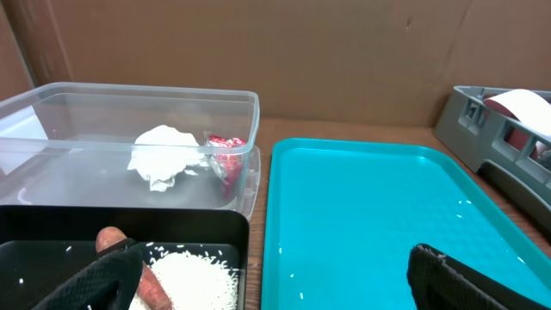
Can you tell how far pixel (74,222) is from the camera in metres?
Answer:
roughly 0.285 m
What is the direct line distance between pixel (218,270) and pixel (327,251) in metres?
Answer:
roughly 0.118 m
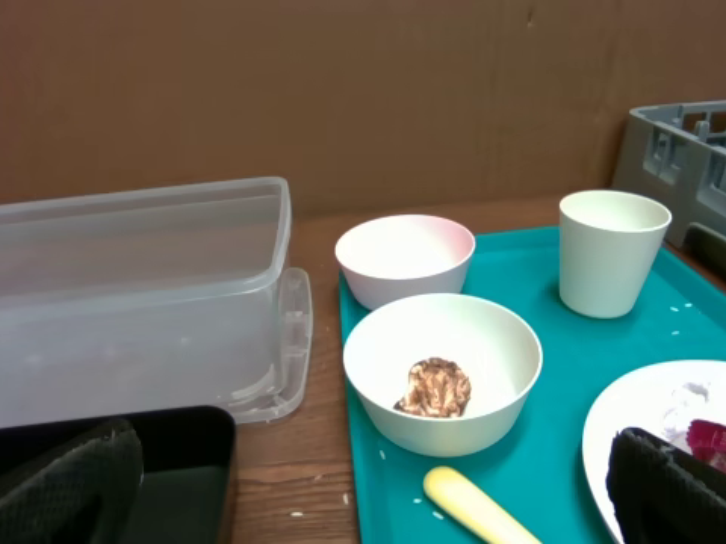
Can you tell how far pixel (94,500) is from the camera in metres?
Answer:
roughly 0.082 m
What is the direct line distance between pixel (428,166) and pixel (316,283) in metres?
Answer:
roughly 0.228 m
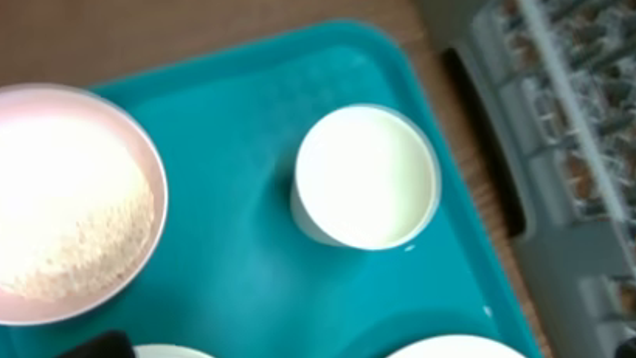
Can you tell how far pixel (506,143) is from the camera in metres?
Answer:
roughly 0.339 m
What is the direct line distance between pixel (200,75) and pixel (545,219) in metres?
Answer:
roughly 0.249 m
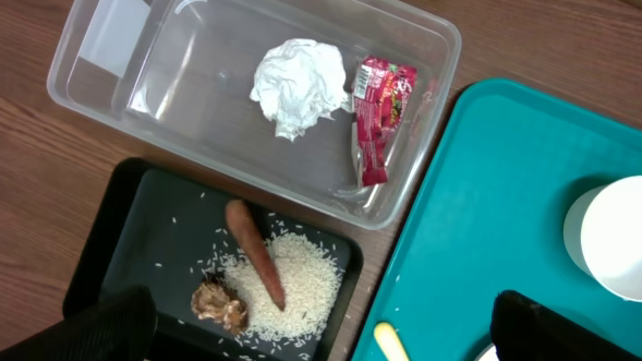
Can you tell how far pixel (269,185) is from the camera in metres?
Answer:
roughly 0.302 m
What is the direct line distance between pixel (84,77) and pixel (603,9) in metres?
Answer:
roughly 0.551 m
